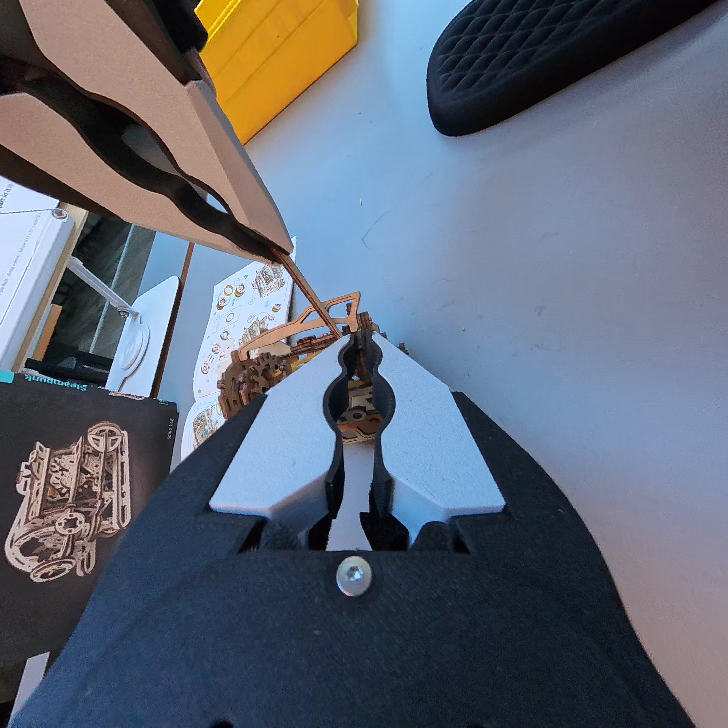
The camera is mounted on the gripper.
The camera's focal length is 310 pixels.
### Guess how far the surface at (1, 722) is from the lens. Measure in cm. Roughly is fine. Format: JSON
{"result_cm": 110}

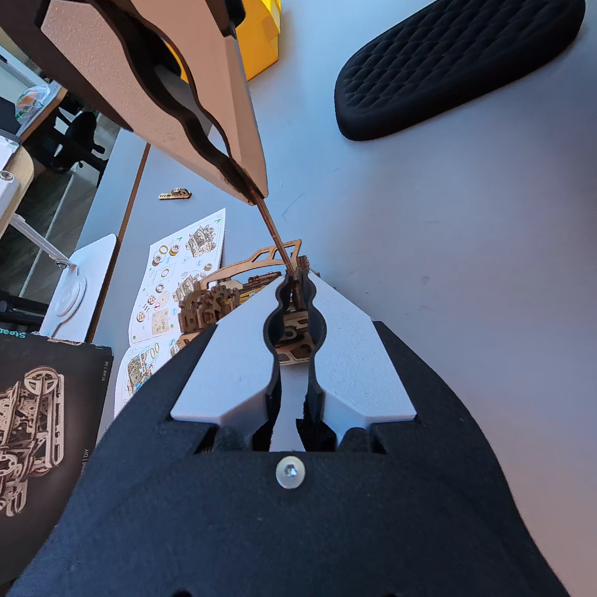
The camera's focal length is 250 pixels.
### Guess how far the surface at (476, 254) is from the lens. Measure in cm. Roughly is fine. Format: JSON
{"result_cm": 17}

